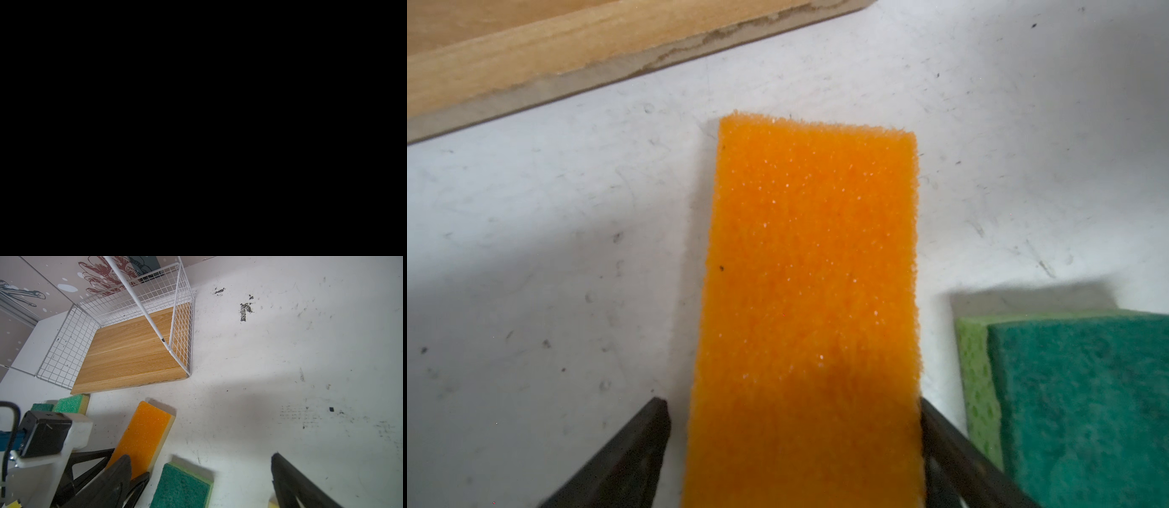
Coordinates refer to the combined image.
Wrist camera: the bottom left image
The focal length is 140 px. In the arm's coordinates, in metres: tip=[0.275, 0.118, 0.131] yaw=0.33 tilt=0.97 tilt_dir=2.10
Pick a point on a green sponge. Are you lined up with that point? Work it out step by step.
Green sponge: pixel (181, 487)
Going straight down, the gripper lands at: (224, 459)
Error right in the picture ≈ -0.057 m
Error up in the picture ≈ -0.030 m
Picture right, in the arm's axes = (cos(yaw), sin(yaw)) = (cos(0.33), sin(0.33)) = (0.946, 0.324)
Picture up, in the arm's axes = (-sin(yaw), cos(yaw)) = (-0.324, 0.946)
Move = error right · picture right + error up · picture up = -0.057 · (0.946, 0.324) + (-0.030) · (-0.324, 0.946) = (-0.044, -0.047) m
New position = tip + move = (0.275, 0.118) + (-0.044, -0.047) = (0.231, 0.071) m
Length of the move = √((-0.044)² + (-0.047)²) = 0.064 m
Lined up (within 0.02 m)? 0.064 ≥ 0.02, so no
